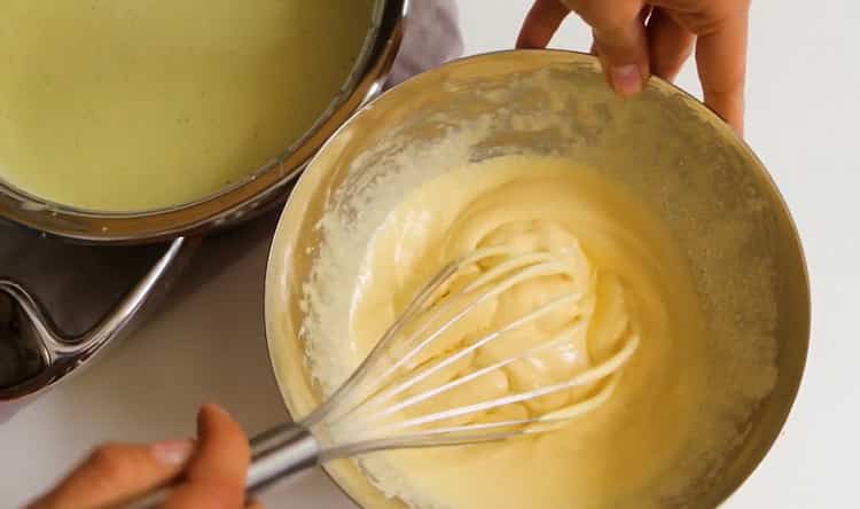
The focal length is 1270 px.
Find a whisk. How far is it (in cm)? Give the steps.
Position in the image: (424, 363)
Edge pixels: (135, 504), (583, 295)
Size in pixels = √((583 - 135)² + (504 - 295)²) = 494 px
Real size ≈ 20.0 cm
Depth = focal length · real size / size in pixels = 1270 · 20.0 / 494 = 51.4 cm
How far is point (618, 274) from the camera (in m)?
0.551
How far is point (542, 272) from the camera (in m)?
0.531
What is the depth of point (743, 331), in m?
0.520
